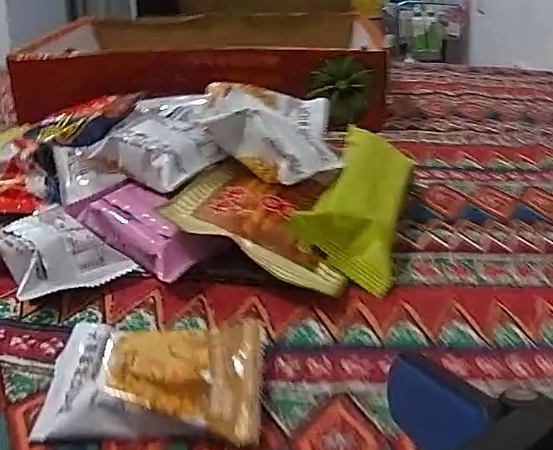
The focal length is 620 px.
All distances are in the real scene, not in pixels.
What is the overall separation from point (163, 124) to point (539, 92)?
1.604 ft

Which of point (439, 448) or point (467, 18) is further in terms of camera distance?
point (467, 18)

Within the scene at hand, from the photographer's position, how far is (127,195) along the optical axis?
342mm

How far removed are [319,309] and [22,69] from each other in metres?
0.363

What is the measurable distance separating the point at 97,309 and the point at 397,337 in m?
0.139

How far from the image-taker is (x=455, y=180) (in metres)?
0.425

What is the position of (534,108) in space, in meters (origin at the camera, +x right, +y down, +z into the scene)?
(0.269, -0.117, 0.592)

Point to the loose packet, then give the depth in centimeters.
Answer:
[162,386], 21.3 centimeters

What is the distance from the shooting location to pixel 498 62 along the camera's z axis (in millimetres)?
1743

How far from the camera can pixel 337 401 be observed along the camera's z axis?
23.0 centimetres

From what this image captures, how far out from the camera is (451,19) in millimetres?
2048

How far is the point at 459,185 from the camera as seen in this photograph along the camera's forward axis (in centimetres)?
41.7

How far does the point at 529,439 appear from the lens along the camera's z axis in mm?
79

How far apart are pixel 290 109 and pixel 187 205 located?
12.6 centimetres

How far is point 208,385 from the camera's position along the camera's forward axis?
0.218 m

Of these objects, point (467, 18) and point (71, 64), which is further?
point (467, 18)

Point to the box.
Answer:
(197, 76)

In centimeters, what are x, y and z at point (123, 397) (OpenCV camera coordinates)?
(-5.2, 6.0, 20.5)

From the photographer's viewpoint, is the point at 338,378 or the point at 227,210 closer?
the point at 338,378
